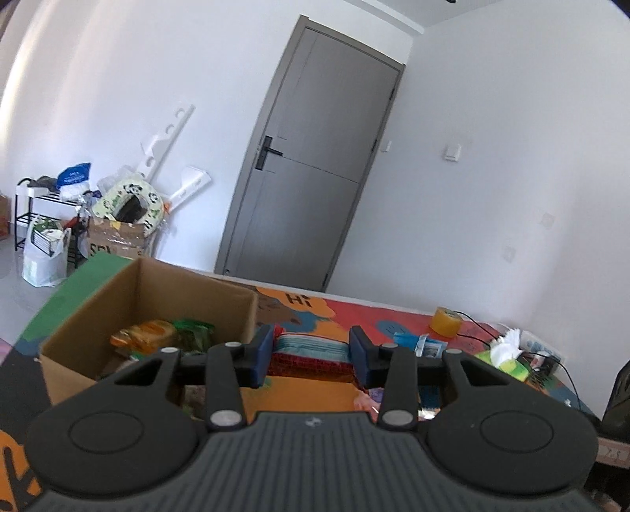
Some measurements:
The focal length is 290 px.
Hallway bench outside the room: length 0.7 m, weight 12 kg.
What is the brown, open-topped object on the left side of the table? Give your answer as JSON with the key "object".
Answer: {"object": "cardboard box"}
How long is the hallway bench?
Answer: The hallway bench is 0.7 m long.
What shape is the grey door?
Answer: The grey door is a tall rectangle.
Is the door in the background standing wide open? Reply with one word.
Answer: No
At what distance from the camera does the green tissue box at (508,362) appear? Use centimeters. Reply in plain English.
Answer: Approximately 44.0 cm.
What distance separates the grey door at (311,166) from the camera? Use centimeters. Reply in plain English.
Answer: Maybe 192.3 cm.
